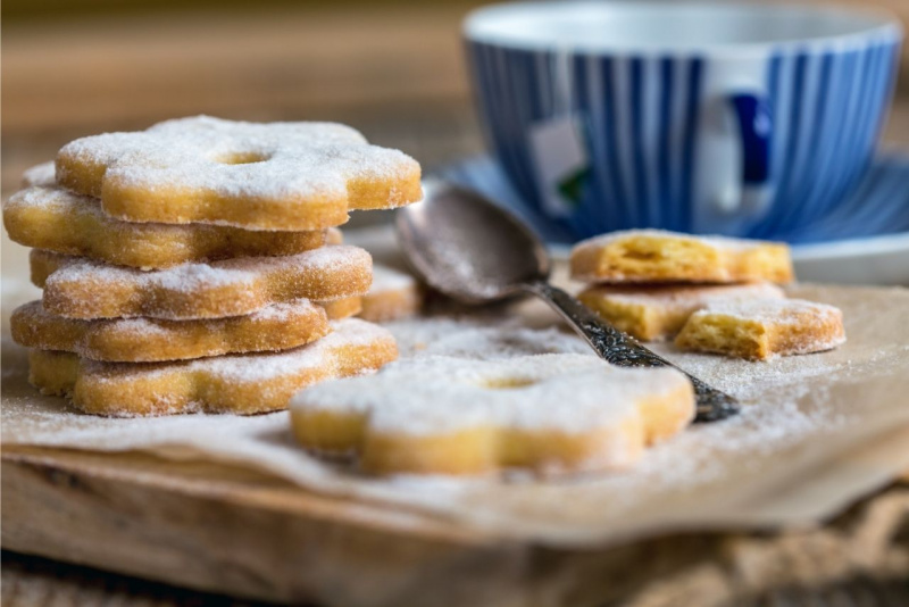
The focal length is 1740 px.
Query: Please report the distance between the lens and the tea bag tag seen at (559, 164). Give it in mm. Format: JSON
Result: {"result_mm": 460}
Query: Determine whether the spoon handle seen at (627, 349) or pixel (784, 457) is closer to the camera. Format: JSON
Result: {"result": "pixel (784, 457)"}
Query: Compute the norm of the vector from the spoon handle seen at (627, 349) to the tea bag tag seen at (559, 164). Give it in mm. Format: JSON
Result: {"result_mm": 147}
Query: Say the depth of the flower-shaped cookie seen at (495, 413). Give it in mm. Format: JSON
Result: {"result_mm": 271}
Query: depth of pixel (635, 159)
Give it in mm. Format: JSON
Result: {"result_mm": 446}
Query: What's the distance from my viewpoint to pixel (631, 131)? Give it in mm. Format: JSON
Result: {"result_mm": 442}
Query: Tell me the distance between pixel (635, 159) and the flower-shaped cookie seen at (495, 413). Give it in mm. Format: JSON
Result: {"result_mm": 188}
